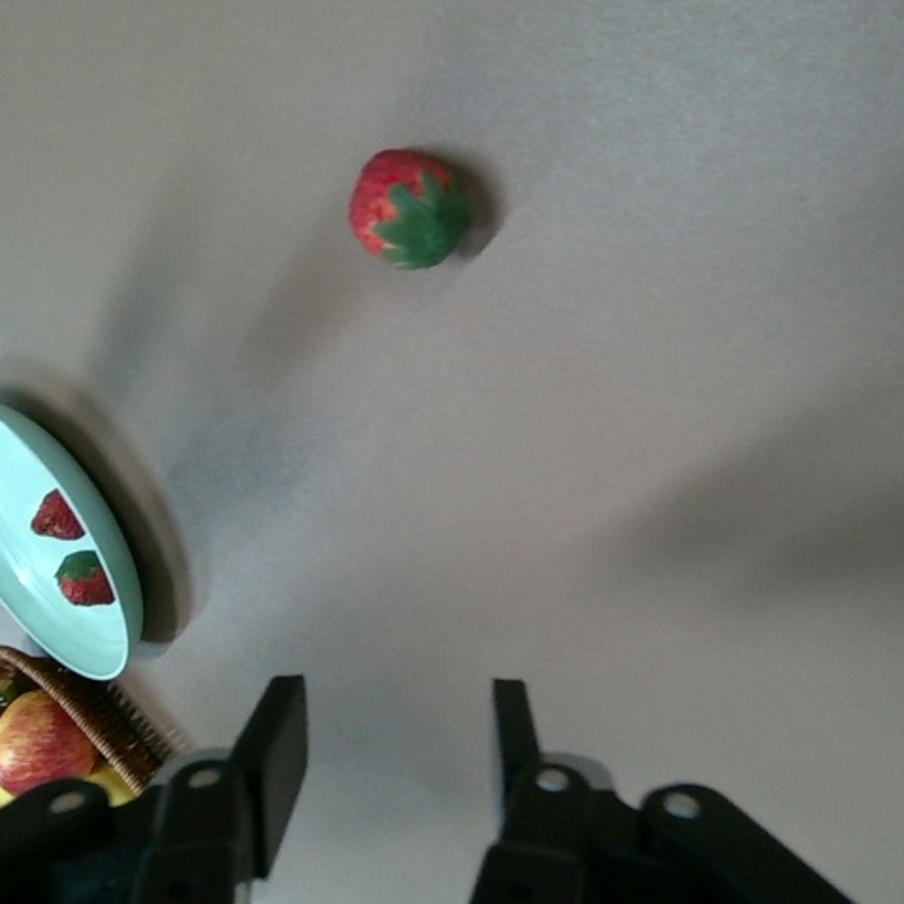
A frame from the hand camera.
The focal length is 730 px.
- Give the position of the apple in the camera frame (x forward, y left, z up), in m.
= (0.504, 0.285, -0.205)
